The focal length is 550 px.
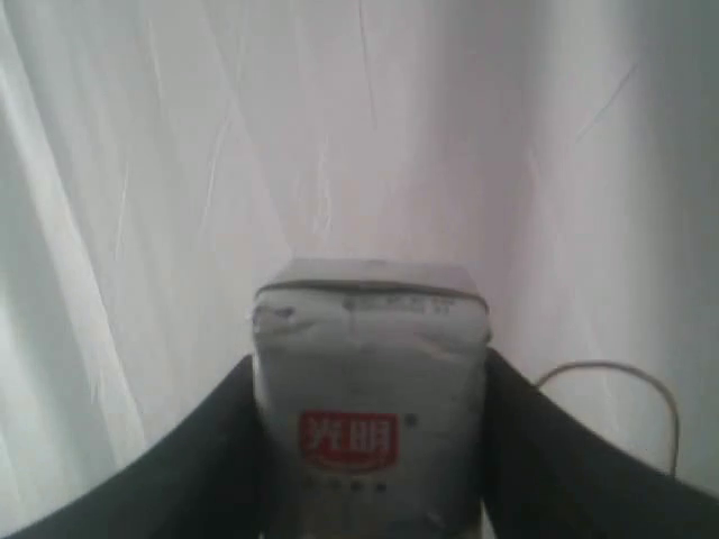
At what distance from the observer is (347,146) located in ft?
1.665

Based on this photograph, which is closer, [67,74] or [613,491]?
[613,491]

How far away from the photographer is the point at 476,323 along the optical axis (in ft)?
0.321

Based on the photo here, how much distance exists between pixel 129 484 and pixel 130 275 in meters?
0.605

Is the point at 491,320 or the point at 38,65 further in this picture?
the point at 38,65

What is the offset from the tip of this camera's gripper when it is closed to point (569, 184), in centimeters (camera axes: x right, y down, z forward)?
(16.9, -8.3, 32.9)

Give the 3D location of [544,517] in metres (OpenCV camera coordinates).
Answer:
(0.024, 0.036, 0.074)

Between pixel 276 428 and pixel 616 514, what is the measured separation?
0.057 metres

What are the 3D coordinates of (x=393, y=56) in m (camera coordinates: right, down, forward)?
(0.031, -0.163, 0.478)

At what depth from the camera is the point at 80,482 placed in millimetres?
710

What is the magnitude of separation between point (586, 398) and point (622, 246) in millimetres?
130

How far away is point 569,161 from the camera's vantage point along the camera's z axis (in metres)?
0.446

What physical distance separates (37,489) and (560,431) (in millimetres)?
858

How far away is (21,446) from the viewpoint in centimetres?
74.8

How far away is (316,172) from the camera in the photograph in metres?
0.523

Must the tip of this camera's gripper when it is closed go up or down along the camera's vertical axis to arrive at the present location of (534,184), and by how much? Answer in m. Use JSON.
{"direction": "up", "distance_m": 0.085}

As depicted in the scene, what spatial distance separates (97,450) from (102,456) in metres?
0.010

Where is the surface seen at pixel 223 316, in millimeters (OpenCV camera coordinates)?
(-145, 75, 595)

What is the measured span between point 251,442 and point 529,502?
4.7cm

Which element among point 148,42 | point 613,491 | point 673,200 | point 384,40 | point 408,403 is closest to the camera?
point 613,491

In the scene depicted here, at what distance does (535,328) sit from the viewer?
0.477 metres

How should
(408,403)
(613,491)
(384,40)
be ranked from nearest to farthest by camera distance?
(613,491) < (408,403) < (384,40)

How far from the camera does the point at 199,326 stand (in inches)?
23.93

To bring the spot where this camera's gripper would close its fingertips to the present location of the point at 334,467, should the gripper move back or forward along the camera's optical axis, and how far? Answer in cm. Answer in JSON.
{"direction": "back", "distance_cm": 2.2}

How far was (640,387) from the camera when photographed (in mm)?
446

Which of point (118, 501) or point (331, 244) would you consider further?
point (331, 244)

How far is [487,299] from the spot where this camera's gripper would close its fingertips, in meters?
0.387
